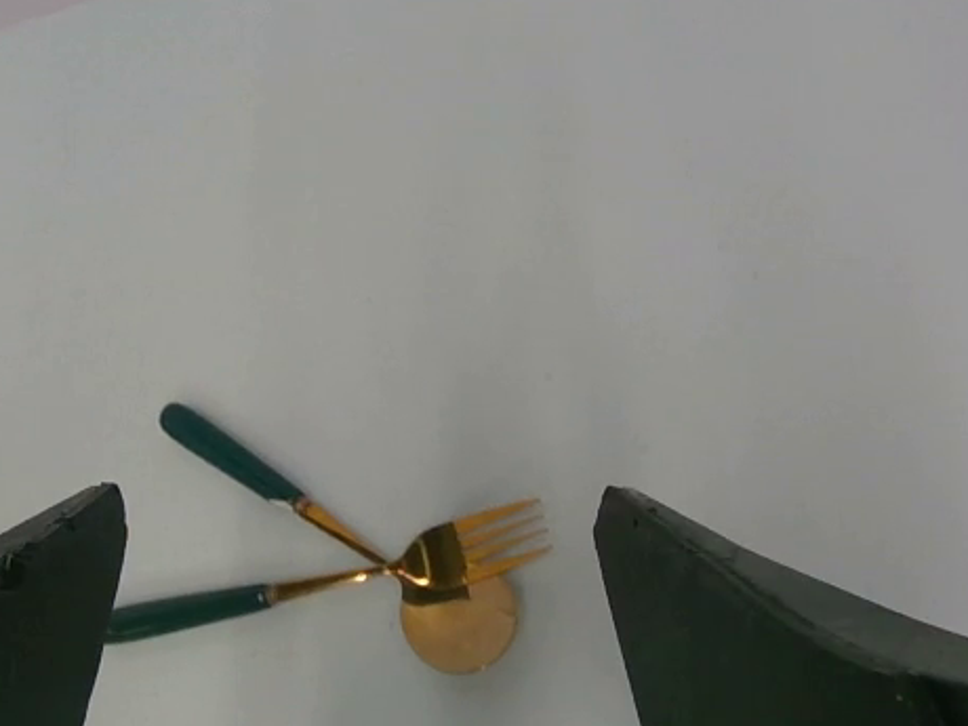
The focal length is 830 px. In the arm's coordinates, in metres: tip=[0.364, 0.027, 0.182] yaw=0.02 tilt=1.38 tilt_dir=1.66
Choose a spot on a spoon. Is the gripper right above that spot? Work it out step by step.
Spoon: at (459, 628)
Spot straight below the gripper: (517, 666)
Error right in the image: about -0.016 m
Error up in the image: about 0.010 m
Image right, in the arm's axes = (cos(yaw), sin(yaw)) = (cos(0.02), sin(0.02)) = (1.000, 0.020)
Image up, in the arm's axes = (-sin(yaw), cos(yaw)) = (-0.020, 1.000)
Move = error right * image right + error up * image up = -0.016 * (1.000, 0.020) + 0.010 * (-0.020, 1.000) = (-0.016, 0.010) m
Target = tip + move = (0.364, 0.027) + (-0.016, 0.010) = (0.348, 0.037) m
Length of the move = sqrt((-0.016)^2 + 0.010^2) = 0.019 m
Lined up (within 0.02 m)? 0.019 < 0.02, so yes
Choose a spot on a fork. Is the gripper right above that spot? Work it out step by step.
Fork: at (482, 539)
Spot straight below the gripper: (517, 666)
Error right in the image: about -0.007 m
Error up in the image: about 0.044 m
Image right, in the arm's axes = (cos(yaw), sin(yaw)) = (cos(0.02), sin(0.02)) = (1.000, 0.020)
Image up, in the arm's axes = (-sin(yaw), cos(yaw)) = (-0.020, 1.000)
Move = error right * image right + error up * image up = -0.007 * (1.000, 0.020) + 0.044 * (-0.020, 1.000) = (-0.008, 0.044) m
Target = tip + move = (0.364, 0.027) + (-0.008, 0.044) = (0.356, 0.071) m
Length of the move = sqrt((-0.008)^2 + 0.044^2) = 0.045 m
Lined up (within 0.02 m)? 0.045 >= 0.02, so no
